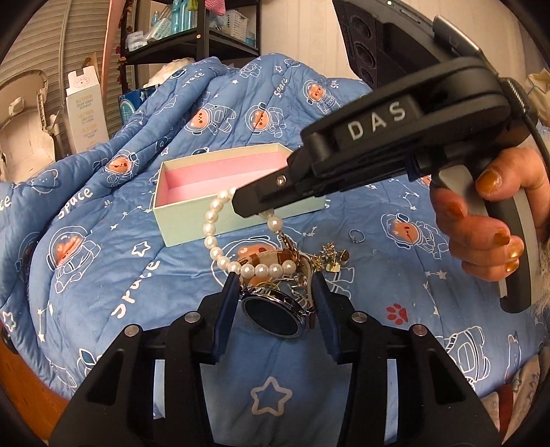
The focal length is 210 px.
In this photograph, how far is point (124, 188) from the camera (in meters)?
0.296

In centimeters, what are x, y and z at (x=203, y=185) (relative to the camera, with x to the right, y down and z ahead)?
(-11.2, -5.8, 31.8)

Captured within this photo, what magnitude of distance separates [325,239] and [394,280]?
0.083 meters

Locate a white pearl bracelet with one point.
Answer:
(213, 237)

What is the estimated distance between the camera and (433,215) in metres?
0.267

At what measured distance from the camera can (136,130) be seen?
1.230 ft

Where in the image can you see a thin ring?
(355, 236)

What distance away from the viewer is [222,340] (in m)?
0.070

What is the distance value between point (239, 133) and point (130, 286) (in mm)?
393

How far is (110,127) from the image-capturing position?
3.782 feet

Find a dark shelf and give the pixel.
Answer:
(192, 41)

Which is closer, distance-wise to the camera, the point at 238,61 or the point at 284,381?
the point at 284,381

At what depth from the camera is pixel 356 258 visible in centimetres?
19.4

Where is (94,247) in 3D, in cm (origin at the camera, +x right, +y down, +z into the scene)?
(-20.8, 2.9, 17.7)

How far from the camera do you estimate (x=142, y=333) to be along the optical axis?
0.062 m

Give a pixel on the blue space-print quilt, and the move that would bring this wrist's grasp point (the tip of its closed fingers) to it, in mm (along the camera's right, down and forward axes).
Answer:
[103,241], offset (-202, -12, 59)

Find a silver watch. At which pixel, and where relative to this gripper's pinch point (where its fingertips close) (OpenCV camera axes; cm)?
[275, 311], offset (0.1, 1.6, -1.9)

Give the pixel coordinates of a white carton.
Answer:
(86, 113)

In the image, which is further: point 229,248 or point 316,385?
point 229,248

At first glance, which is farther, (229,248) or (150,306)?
(229,248)

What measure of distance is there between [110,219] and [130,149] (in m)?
0.171

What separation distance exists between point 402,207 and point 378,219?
0.072m

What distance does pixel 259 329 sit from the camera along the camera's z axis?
0.132 m
